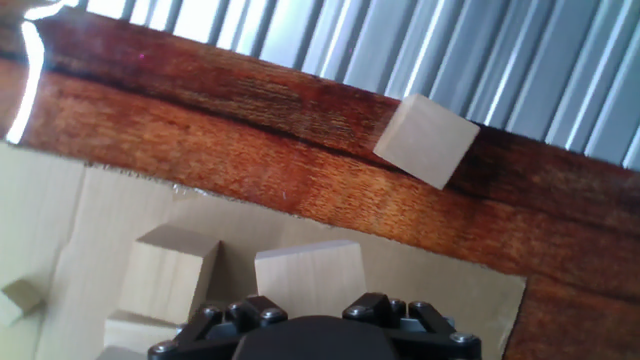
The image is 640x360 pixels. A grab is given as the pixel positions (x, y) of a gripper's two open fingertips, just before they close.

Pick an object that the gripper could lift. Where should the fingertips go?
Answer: [[380, 119], [463, 161]]

